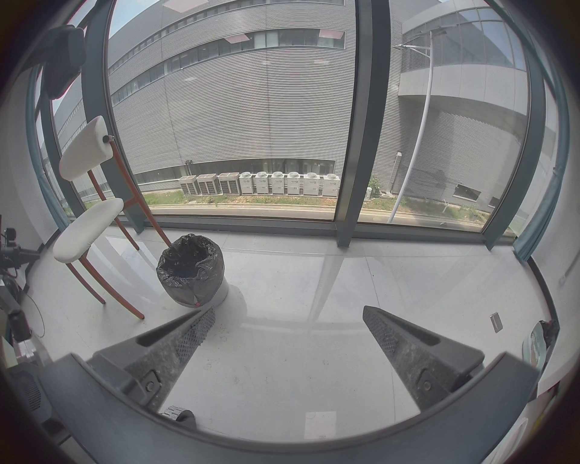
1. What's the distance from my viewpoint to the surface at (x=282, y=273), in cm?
Approximately 68.7 cm.
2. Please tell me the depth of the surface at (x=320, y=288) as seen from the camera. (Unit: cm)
Estimated at 62.5 cm.
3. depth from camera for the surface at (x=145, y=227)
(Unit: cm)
About 90.7 cm from the camera.
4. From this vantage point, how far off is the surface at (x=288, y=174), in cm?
Roughly 72.3 cm.
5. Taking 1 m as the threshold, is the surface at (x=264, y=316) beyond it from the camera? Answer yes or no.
No
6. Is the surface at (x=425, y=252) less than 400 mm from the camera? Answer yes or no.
No
